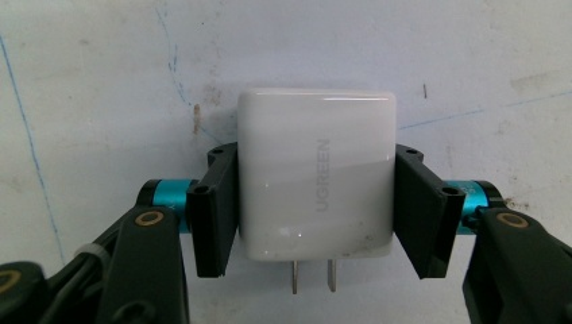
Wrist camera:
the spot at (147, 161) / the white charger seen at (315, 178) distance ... 6.2 cm
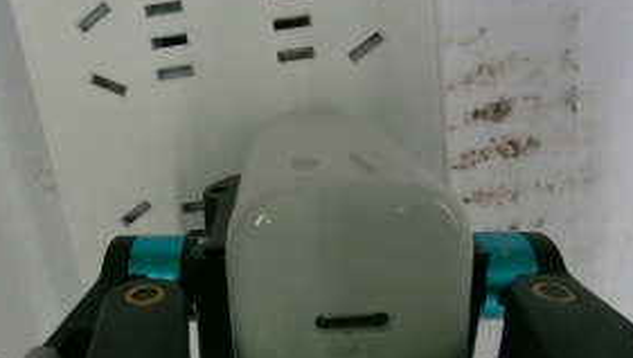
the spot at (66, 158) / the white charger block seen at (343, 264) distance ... 7.2 cm
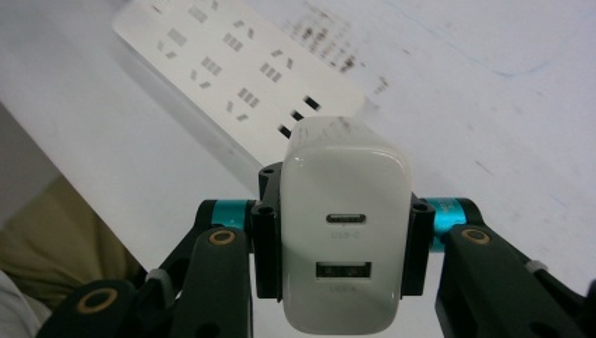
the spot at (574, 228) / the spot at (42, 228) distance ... 54.2 cm
